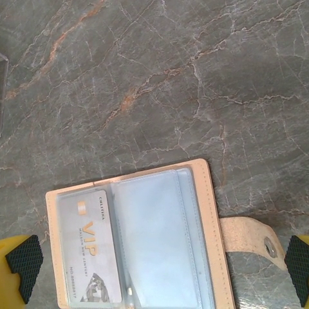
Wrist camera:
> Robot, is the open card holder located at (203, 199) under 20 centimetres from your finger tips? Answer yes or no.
yes
